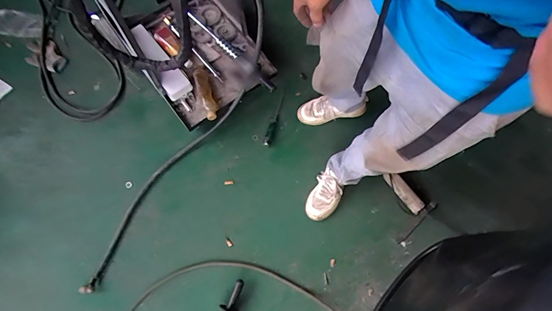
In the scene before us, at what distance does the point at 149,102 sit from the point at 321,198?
84.7cm

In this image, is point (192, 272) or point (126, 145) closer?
point (192, 272)

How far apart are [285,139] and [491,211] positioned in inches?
31.32

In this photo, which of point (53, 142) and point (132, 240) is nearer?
point (132, 240)

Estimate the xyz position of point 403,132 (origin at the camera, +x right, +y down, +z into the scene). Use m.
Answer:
(0.257, -0.046, 0.656)

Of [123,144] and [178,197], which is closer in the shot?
[178,197]

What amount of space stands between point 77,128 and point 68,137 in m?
0.054

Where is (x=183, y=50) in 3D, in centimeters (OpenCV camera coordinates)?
(-23.9, -27.0, 83.8)

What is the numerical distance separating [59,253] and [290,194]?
0.835 meters

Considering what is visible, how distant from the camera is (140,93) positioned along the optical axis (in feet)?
4.609

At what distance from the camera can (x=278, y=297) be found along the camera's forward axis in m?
1.094

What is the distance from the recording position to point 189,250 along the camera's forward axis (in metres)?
1.153

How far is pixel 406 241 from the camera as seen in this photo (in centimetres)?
119.6

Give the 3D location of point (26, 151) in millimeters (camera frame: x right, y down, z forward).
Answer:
(-1047, -15, 1362)

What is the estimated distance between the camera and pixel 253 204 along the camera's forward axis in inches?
47.85

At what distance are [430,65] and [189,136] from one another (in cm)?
97.8

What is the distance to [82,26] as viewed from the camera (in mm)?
888

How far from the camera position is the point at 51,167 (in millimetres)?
1264

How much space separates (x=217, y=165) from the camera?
1.242 metres

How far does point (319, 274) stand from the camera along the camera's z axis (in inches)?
44.64

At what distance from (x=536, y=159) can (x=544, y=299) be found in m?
0.965
